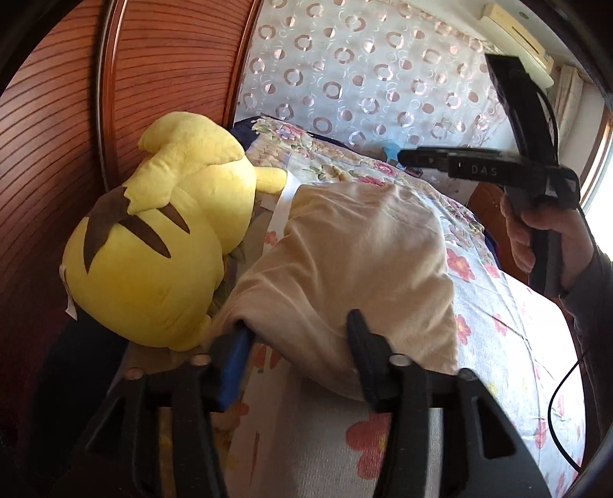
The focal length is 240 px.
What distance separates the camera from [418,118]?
1454mm

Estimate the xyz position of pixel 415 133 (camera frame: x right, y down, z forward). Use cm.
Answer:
(92.2, -99.2, 154.3)

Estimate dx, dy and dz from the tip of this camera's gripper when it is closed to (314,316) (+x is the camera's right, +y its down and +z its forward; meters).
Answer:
(0.007, -0.006, -0.017)

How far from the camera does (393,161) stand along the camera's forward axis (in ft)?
5.138

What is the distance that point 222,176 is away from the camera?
0.311 meters

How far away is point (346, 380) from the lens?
97 mm

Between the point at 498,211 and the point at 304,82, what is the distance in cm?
182.9

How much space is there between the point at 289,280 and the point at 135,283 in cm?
18.1

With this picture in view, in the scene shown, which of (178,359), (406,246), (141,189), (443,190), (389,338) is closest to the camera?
(389,338)

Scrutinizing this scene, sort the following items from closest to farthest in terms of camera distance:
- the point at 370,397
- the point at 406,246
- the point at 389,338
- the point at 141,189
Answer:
1. the point at 370,397
2. the point at 389,338
3. the point at 406,246
4. the point at 141,189

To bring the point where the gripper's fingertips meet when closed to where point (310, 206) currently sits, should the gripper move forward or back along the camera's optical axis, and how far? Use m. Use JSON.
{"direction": "forward", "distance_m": 0.066}

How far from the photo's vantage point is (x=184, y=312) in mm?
242

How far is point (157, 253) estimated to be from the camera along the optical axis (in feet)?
0.739

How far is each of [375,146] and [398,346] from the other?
1.909 meters

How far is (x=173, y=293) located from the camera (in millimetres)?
229

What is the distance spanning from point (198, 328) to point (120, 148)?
45.0cm

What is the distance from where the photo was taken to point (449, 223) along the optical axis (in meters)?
0.966

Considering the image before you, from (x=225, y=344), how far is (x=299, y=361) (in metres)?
0.035

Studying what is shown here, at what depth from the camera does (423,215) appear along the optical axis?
21.1 cm

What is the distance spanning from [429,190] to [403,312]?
4.161 ft

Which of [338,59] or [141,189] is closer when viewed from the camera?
[141,189]

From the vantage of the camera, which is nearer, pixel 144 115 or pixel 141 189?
pixel 141 189

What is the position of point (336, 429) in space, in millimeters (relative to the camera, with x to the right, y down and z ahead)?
(19, 92, 101)

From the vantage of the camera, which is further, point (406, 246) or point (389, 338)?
point (406, 246)

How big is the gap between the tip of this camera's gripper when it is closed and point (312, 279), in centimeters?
2.4

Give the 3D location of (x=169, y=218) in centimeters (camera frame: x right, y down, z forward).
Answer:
(-16.2, -4.9, 25.9)

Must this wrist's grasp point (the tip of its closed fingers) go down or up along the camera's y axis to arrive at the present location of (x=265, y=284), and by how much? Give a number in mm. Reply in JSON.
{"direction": "up", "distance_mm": 21}
